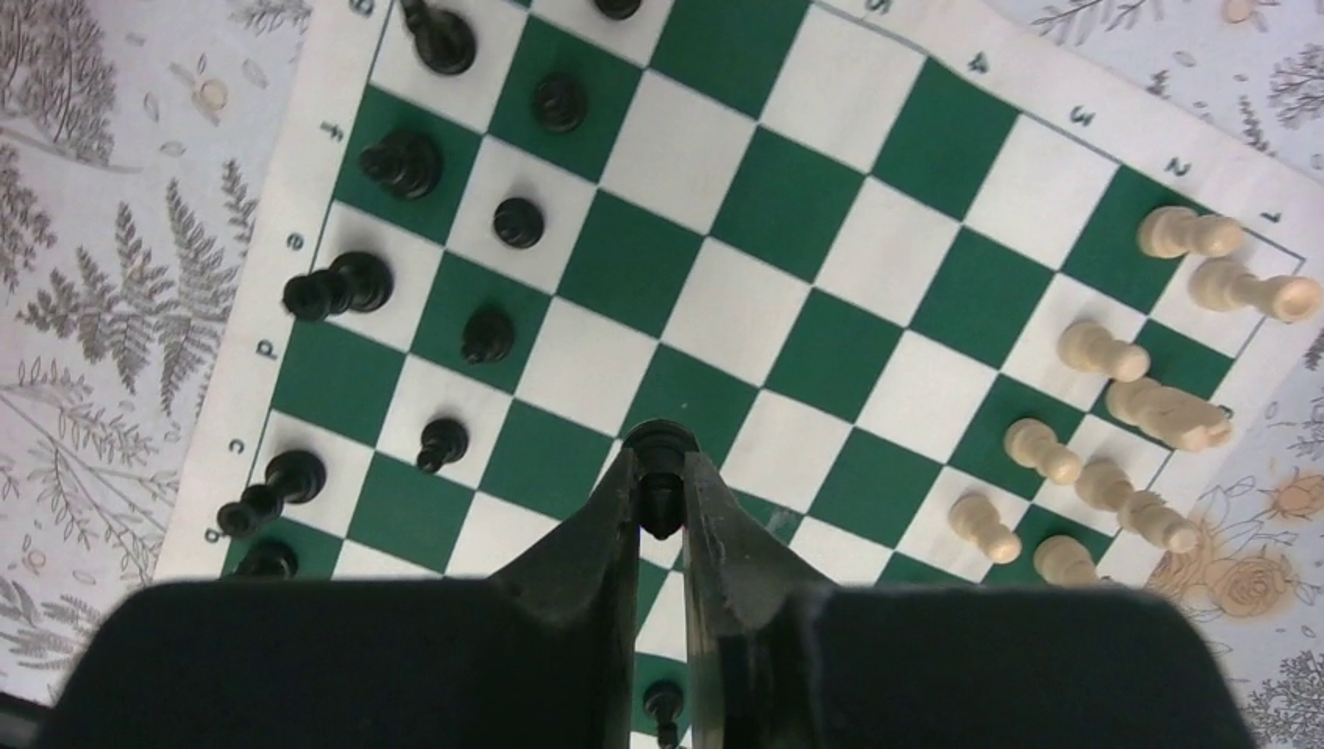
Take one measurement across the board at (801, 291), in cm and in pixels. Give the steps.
Actual span ≈ 30.9 cm
Edges: (241, 288), (1186, 294)
Apparent span = √((1186 − 241)² + (294 − 288)²) = 945 px
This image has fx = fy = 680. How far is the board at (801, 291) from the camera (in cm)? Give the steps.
Depth = focal length × actual span ÷ apparent span = 680 × 30.9 ÷ 945 = 22.2 cm
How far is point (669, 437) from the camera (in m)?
0.159
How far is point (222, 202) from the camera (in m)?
0.208
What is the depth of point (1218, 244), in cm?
19.2
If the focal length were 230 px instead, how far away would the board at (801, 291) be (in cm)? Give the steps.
Depth = focal length × actual span ÷ apparent span = 230 × 30.9 ÷ 945 = 7.5 cm
